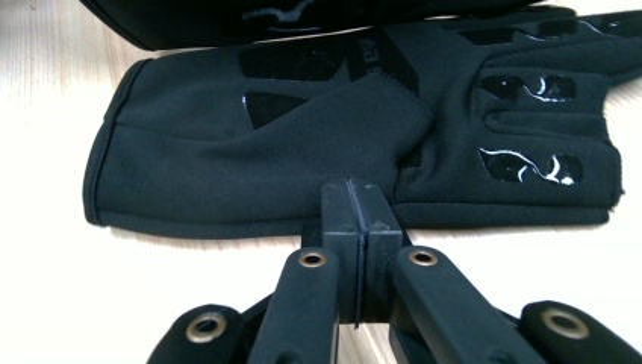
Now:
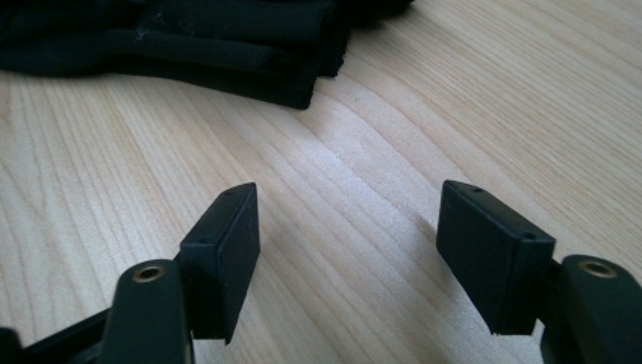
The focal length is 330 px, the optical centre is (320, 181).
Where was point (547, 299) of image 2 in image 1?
on the gripper
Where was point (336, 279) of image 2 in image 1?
out of view
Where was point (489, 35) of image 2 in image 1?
out of view
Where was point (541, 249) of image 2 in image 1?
on the gripper
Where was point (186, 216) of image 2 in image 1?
hidden
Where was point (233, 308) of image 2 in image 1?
on the gripper
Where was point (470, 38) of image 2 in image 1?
out of view
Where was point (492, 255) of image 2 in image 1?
on the gripper
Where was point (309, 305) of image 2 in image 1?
out of view
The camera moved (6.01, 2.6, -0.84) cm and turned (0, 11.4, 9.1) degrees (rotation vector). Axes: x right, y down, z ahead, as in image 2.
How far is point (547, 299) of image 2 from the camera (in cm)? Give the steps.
In image 1: it moves with the camera, so can't triangulate
Depth ≈ 6.4 cm
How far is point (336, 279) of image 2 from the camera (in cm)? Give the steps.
In image 1: out of view, so can't triangulate
Depth ≈ 10.3 cm
